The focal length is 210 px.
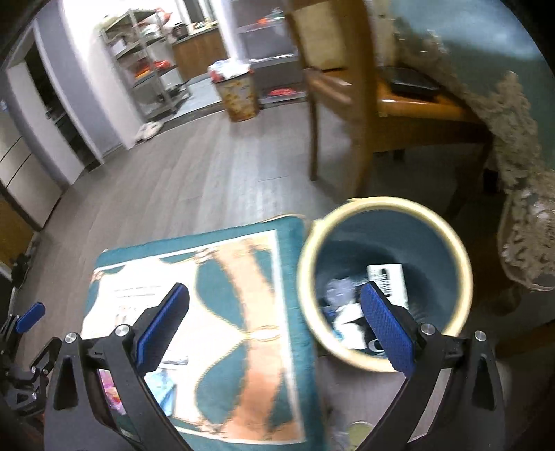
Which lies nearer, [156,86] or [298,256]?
[298,256]

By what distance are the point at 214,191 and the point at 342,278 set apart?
603 mm

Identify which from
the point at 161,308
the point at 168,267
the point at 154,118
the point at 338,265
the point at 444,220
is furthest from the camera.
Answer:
the point at 154,118

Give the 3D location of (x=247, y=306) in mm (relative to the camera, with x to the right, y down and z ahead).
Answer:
(-40, 116, 293)

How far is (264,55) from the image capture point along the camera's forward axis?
3.250 ft

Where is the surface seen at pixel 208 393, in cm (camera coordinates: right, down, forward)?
(-9.4, 23.5, 22.1)

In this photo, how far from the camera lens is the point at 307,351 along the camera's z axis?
243mm

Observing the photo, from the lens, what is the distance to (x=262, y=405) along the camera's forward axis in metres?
0.20

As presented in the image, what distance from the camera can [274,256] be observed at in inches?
12.88

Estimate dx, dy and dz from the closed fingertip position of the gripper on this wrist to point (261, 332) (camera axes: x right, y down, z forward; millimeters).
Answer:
(-20, 107, 136)

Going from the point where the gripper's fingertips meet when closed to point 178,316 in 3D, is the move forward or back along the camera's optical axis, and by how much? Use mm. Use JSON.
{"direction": "back", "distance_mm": 38}

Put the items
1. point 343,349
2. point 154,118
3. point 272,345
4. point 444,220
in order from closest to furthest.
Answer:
point 343,349 → point 272,345 → point 444,220 → point 154,118

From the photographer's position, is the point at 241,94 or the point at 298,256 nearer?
the point at 298,256

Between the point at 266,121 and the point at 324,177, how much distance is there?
1.917ft

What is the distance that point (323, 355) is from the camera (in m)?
0.42

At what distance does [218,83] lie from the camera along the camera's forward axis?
0.96 m

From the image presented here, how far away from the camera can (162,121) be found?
1.63m

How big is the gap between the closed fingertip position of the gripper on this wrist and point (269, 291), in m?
0.18

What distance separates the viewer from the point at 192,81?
98.00 inches

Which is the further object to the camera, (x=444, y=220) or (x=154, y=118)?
(x=154, y=118)

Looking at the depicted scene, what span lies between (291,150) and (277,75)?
2.251ft

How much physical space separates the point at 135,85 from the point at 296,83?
1.52m

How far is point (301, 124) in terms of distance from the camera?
1004mm

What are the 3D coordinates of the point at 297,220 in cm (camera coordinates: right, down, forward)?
(4.0, -1.2, 38.0)

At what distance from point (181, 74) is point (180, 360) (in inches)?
137.86

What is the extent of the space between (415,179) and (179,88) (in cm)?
241.4

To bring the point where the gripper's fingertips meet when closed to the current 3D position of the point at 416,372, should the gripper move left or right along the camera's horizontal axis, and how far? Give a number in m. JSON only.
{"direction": "right", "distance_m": 0.043}
